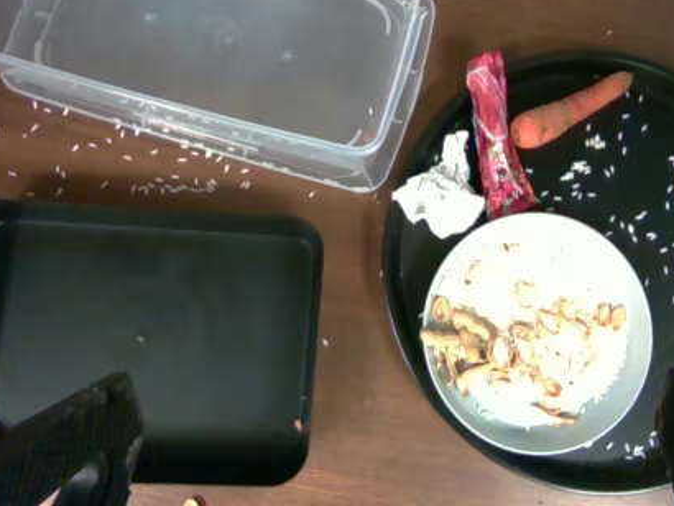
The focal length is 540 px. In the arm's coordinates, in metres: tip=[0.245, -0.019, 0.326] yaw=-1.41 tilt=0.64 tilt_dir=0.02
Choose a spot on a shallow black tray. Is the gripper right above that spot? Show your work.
Shallow black tray: pixel (76, 293)
Going straight down, the gripper lands at: (358, 326)
Gap right in the picture ≈ -0.215 m
Gap up in the picture ≈ 0.023 m
Picture right, in the arm's axes = (cos(yaw), sin(yaw)) = (cos(-1.41), sin(-1.41)) = (0.160, -0.987)
Picture up, in the arm's axes = (-sin(yaw), cos(yaw)) = (0.987, 0.160)
Move = gap right × picture right + gap up × picture up = -0.215 × (0.160, -0.987) + 0.023 × (0.987, 0.160) = (-0.012, 0.216) m
Goal = tip + move = (0.245, -0.019) + (-0.012, 0.216) = (0.233, 0.197) m
Distance to move = √((-0.012)² + 0.216²) = 0.216 m
Lined up (within 0.02 m)? 0.216 ≥ 0.02, so no
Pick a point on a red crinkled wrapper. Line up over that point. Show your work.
Red crinkled wrapper: pixel (510, 196)
Going straight down, the gripper lands at: (358, 326)
Gap right in the picture ≈ 0.123 m
Gap up in the picture ≈ 0.106 m
Picture right, in the arm's axes = (cos(yaw), sin(yaw)) = (cos(-1.41), sin(-1.41)) = (0.160, -0.987)
Picture up, in the arm's axes = (-sin(yaw), cos(yaw)) = (0.987, 0.160)
Move = gap right × picture right + gap up × picture up = 0.123 × (0.160, -0.987) + 0.106 × (0.987, 0.160) = (0.124, -0.104) m
Goal = tip + move = (0.245, -0.019) + (0.124, -0.104) = (0.369, -0.123) m
Distance to move = √(0.124² + (-0.104)²) = 0.162 m
Already lined up (within 0.02 m)? 0.162 ≥ 0.02, so no
